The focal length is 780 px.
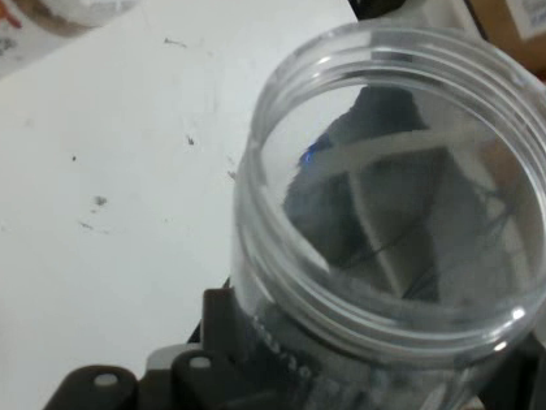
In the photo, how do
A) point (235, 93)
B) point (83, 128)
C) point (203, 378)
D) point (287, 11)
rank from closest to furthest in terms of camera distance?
point (203, 378)
point (83, 128)
point (235, 93)
point (287, 11)

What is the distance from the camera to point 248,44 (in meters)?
0.62

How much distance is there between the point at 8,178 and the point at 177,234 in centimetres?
12.7

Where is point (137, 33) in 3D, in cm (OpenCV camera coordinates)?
(-8.9, -11.3, 51.8)

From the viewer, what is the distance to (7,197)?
40.9cm

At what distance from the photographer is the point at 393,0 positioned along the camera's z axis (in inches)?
48.92

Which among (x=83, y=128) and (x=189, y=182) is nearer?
(x=83, y=128)

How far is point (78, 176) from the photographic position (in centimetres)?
45.2

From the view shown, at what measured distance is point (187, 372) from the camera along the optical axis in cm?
13.8

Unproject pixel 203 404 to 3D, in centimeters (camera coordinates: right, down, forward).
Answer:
(-1.1, 3.3, 12.7)

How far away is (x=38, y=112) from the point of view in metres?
0.44

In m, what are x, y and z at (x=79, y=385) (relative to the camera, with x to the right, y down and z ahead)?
(-0.034, 0.032, 0.135)

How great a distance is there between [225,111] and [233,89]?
0.02m

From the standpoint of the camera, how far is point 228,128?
574 millimetres

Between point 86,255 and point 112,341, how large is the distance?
0.169ft

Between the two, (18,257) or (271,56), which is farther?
(271,56)

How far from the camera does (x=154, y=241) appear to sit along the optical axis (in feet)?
1.60

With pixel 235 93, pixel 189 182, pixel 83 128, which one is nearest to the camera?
pixel 83 128

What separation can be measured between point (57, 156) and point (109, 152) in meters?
0.04

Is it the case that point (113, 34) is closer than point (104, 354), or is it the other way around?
point (104, 354)

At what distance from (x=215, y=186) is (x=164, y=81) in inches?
3.14

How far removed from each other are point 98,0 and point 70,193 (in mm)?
147

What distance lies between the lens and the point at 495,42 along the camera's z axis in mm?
1260
